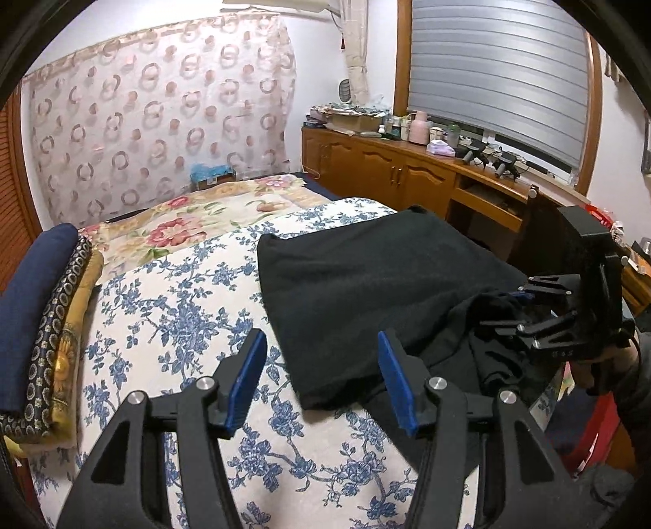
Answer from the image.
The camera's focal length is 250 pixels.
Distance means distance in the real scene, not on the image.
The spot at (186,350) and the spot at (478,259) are 15 inches apart.
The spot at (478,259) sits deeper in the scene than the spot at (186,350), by 4 inches.
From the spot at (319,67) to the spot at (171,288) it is 94 inches.
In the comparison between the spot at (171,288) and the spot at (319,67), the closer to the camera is the spot at (171,288).
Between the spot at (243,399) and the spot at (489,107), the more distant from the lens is the spot at (489,107).
